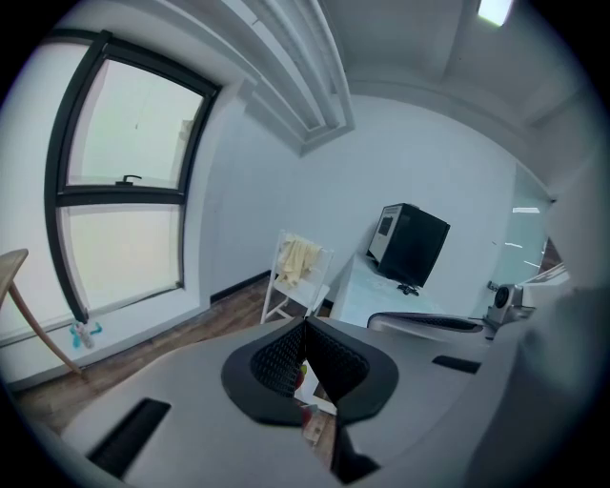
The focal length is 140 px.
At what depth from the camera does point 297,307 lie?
148.4 centimetres

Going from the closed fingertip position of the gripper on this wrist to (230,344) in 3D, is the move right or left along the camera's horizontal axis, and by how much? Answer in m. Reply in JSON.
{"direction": "left", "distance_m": 0.047}

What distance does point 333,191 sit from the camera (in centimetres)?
146.2

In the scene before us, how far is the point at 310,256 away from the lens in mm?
780

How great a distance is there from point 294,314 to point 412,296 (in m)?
1.069

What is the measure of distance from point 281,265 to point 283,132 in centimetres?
125.5

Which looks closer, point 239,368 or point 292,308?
point 239,368

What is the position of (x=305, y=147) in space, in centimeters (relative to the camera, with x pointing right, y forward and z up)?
(1.8, 152.3, 117.6)

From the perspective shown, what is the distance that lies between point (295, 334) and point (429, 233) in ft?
3.414

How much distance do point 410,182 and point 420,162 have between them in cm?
24.9

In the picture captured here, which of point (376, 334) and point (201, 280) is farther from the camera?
point (201, 280)

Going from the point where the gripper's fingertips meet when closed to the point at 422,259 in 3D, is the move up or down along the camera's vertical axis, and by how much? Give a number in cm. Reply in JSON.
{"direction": "down", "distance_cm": 4.0}

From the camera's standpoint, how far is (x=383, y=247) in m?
0.896

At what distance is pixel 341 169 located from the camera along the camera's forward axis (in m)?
1.394

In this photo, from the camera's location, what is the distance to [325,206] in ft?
4.965

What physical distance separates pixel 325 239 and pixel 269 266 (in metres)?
0.824

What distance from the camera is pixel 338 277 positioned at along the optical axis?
5.029ft

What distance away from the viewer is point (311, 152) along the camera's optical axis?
1501 mm

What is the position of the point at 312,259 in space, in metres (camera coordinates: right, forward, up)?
(0.044, 0.777, -0.078)

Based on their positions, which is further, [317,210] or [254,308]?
[317,210]

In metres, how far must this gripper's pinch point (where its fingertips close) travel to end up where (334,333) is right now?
0.032

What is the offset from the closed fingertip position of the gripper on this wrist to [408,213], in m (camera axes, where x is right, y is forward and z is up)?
(0.629, 0.646, 0.246)

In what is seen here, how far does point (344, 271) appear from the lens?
149.9cm

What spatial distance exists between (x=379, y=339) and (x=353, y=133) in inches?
71.92

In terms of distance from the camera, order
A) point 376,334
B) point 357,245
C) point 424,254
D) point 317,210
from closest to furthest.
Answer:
point 376,334, point 424,254, point 357,245, point 317,210

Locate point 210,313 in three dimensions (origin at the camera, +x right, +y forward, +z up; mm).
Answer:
(-801, 1035, -579)

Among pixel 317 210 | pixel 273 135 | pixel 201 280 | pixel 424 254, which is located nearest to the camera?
pixel 424 254
